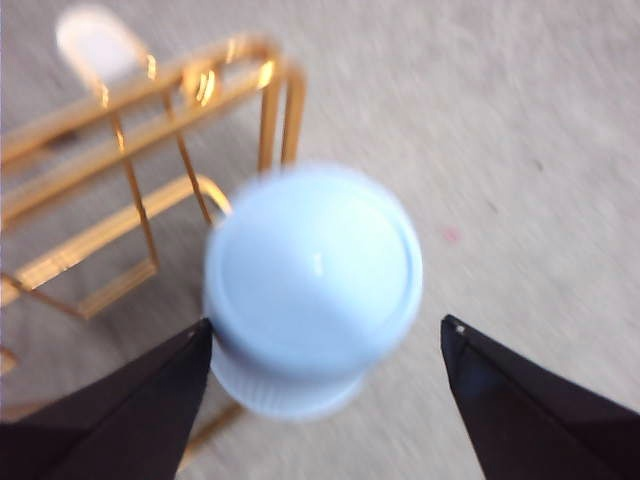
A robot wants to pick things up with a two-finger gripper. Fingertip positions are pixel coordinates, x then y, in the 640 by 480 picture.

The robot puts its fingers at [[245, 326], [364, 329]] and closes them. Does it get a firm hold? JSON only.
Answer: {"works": false, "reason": "too_narrow"}

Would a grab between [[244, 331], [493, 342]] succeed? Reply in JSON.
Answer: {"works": false, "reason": "finger_hits_object"}

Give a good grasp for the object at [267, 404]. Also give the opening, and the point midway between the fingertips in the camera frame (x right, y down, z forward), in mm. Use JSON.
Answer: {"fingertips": [[185, 253], [421, 344]], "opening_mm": 80, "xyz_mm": [-8, 18, 143]}

